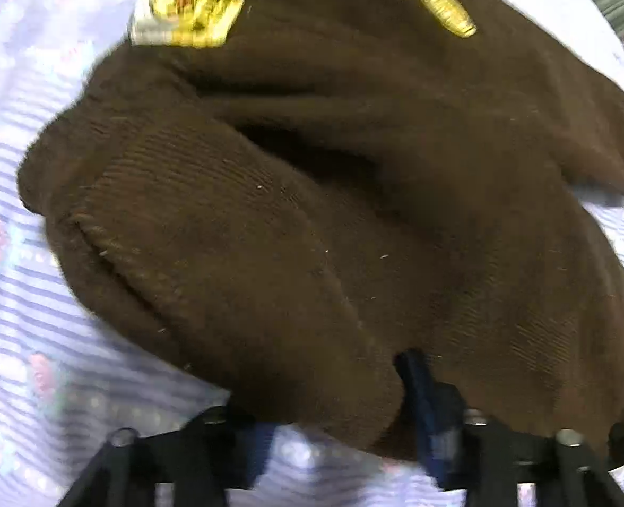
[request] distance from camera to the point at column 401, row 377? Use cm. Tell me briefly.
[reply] Close to 9.4 centimeters.
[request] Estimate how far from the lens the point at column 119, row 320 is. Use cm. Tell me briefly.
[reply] It's 8.4 centimeters away.
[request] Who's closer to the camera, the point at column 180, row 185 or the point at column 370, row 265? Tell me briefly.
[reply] Should be the point at column 180, row 185.
